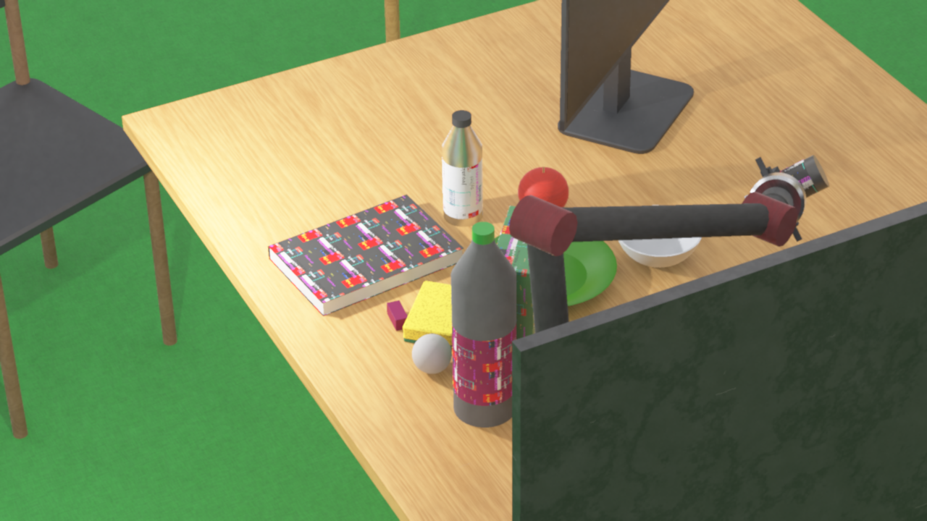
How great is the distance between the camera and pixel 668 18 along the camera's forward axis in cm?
399.0

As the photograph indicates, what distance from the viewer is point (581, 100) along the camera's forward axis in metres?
3.527

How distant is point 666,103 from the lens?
3.754 meters

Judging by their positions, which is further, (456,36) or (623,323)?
(456,36)

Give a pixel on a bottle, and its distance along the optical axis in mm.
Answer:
(483, 331), 3026 mm

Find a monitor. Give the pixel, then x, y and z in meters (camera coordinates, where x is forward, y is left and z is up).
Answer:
(625, 91), at (3.742, -0.268, 0.280)

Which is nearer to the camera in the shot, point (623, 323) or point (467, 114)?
point (623, 323)

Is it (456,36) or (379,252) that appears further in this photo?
(456,36)

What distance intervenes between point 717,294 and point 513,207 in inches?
27.62

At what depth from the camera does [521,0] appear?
5615 mm

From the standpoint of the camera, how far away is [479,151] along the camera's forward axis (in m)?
3.438

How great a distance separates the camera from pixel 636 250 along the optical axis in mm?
3372

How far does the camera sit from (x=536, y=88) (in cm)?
381.5

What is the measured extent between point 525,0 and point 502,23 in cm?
164.9

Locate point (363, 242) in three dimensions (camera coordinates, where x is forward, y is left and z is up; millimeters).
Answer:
(3435, 151, 28)

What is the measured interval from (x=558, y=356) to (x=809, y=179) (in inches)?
31.84

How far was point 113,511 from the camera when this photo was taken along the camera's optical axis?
4.172 meters

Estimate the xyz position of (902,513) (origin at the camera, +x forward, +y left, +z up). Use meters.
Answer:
(2.929, -0.569, -0.328)

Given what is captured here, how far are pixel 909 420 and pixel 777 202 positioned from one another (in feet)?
1.057
